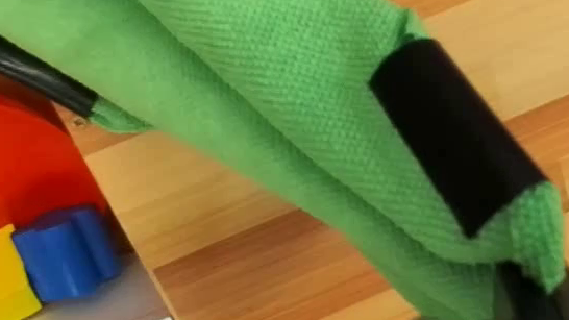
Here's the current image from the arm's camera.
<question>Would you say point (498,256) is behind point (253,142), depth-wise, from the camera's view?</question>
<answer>no</answer>
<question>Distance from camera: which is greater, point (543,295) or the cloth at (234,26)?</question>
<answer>the cloth at (234,26)</answer>
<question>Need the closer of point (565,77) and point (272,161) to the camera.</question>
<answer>point (272,161)</answer>
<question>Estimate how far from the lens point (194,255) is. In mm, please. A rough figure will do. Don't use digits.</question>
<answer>three hundred sixty-eight millimetres</answer>
